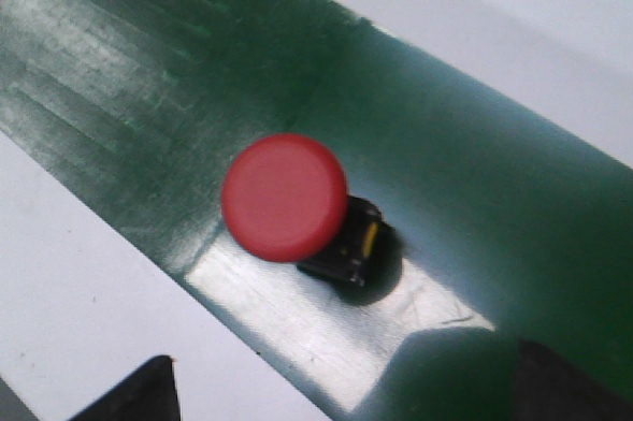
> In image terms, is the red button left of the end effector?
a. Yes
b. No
a
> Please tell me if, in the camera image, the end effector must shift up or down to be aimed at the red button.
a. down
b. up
b
